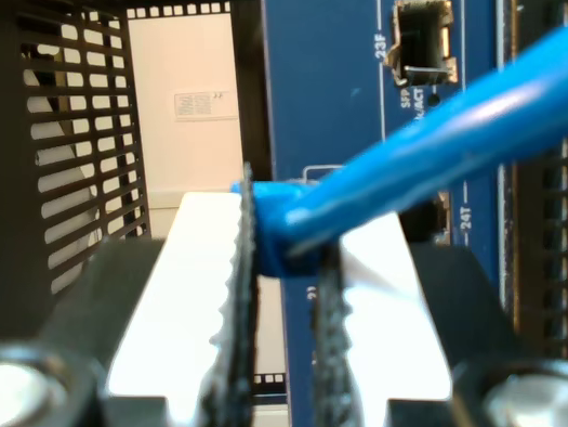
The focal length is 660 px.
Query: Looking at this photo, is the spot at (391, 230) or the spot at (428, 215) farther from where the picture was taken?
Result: spot at (428, 215)
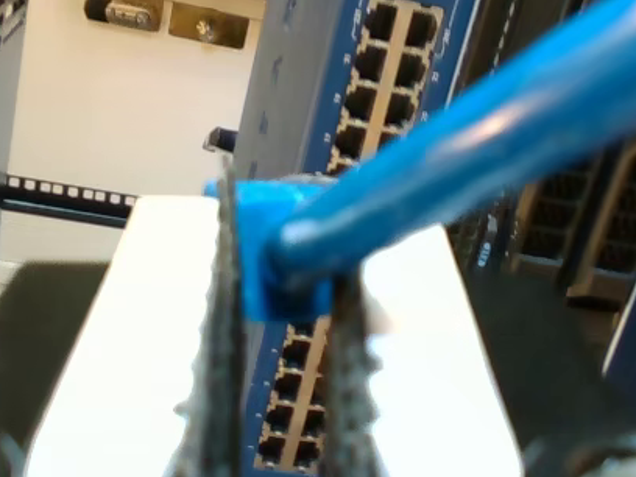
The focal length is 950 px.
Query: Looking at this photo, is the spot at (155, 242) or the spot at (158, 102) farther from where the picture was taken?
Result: spot at (158, 102)
